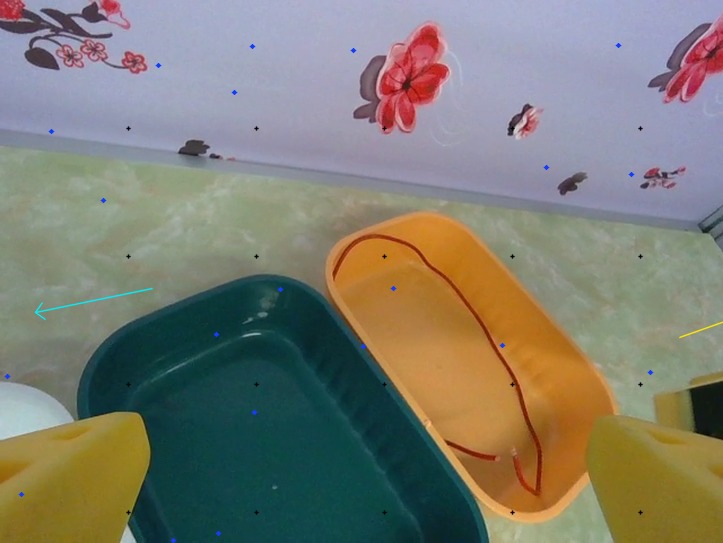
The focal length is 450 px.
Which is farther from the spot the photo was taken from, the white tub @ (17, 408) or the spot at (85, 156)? the spot at (85, 156)
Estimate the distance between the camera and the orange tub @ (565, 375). about 37.7cm
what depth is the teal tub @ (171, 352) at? about 30.8cm
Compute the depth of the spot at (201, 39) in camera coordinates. about 38.8cm
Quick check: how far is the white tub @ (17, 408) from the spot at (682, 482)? about 28.5cm
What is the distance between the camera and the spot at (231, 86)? about 42.7cm
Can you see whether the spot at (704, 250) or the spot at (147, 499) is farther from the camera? the spot at (704, 250)
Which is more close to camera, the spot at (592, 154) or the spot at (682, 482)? the spot at (682, 482)
